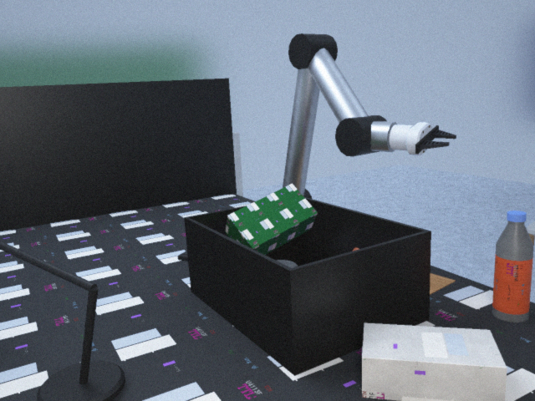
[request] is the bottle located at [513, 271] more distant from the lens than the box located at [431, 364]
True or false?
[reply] true
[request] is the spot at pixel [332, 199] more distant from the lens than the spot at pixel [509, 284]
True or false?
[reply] true
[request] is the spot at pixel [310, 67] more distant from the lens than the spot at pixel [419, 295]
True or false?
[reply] true
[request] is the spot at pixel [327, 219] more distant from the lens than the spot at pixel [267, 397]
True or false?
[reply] true
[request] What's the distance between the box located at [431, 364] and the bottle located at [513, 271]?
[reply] Estimated: 30.6 cm.
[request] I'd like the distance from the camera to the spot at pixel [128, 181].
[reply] 184.3 cm.
